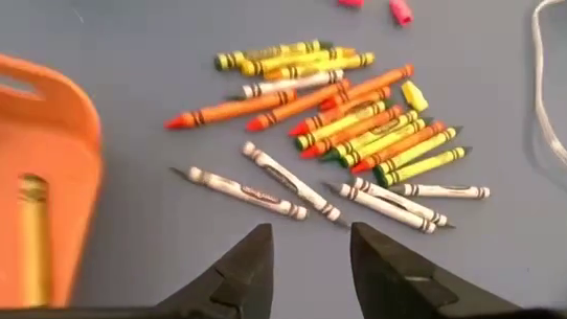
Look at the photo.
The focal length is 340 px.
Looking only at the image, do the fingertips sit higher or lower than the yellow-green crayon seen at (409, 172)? Lower
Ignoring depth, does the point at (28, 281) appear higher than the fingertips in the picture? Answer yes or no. No
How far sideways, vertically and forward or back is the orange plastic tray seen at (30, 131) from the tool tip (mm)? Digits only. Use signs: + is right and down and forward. -152, -18, +94
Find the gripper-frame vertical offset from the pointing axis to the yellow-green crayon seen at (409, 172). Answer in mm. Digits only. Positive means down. +23
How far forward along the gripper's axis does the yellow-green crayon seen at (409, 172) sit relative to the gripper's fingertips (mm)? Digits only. 145
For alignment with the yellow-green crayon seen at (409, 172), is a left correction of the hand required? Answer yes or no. No
